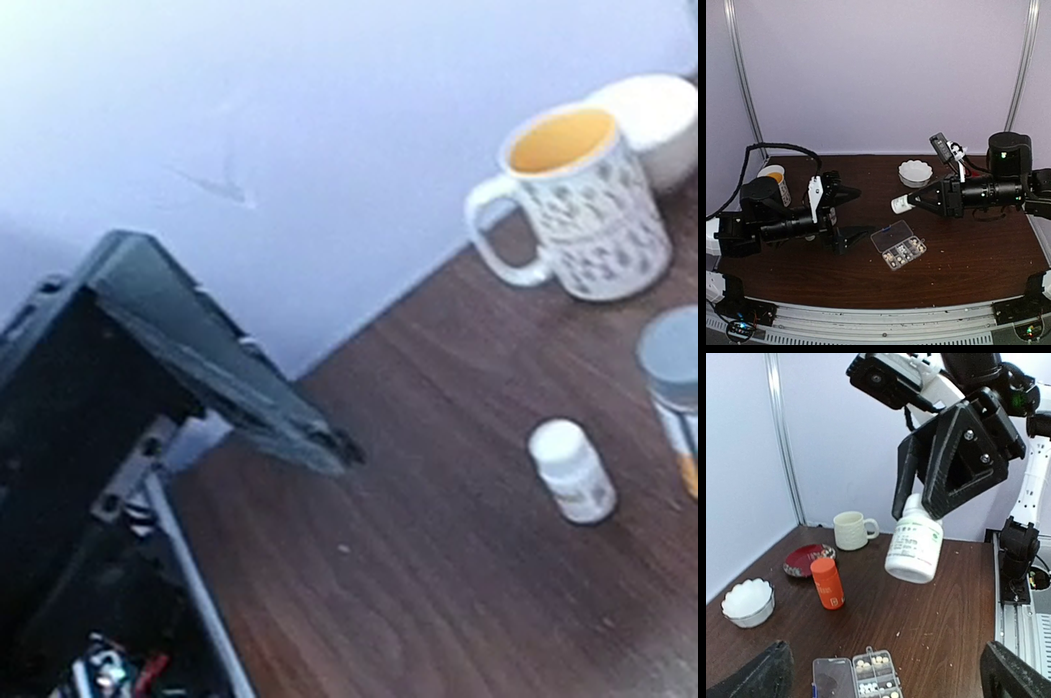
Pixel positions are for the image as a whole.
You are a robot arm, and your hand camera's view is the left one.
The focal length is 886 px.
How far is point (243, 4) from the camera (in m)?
0.642
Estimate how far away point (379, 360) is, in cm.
70.8
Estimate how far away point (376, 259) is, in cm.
79.9
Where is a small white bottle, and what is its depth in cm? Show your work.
Pixel: (568, 469)
Opposite edges: (545, 488), (599, 457)
Size in pixels = √((599 − 545)² + (488 − 457)²) = 62 px
Physical size ≈ 3.5 cm
Depth = focal length × physical size ÷ size in pixels = 886 × 3.5 ÷ 62 = 50.0 cm
